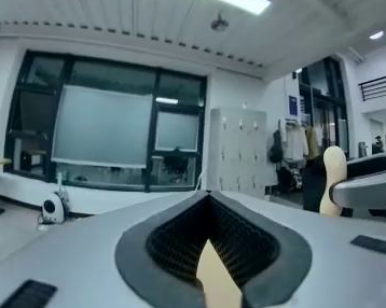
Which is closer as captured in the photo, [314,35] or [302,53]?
[314,35]

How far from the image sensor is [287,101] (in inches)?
123.55

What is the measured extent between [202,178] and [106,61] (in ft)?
8.78

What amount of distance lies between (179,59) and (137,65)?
0.81 m

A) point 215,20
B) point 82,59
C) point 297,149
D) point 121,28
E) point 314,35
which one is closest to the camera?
point 215,20

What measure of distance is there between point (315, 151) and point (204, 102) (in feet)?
8.06

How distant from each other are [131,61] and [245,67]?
7.044 feet

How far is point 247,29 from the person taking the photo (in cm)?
172.8

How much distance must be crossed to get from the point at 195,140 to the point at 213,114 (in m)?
0.70

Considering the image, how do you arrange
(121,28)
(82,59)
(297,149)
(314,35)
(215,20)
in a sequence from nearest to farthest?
1. (215,20)
2. (314,35)
3. (121,28)
4. (82,59)
5. (297,149)

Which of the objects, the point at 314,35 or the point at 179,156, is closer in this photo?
the point at 314,35

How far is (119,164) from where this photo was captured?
8.639 feet

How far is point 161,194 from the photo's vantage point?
110.77 inches

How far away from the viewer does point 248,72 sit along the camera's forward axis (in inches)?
107.23

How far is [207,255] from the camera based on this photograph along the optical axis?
0.71 metres

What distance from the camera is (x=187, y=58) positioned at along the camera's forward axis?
2.36 m

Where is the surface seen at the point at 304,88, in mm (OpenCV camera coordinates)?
(3060, -1652, 3583)

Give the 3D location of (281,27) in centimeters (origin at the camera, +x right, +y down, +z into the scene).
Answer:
(118.9, -165.3, 155.3)

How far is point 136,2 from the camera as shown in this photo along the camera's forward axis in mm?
1368

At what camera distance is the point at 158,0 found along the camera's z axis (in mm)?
1338

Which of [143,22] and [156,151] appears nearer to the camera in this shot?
[143,22]

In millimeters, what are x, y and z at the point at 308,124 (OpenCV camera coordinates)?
(3155, -673, 3765)

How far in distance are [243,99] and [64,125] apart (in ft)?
10.43
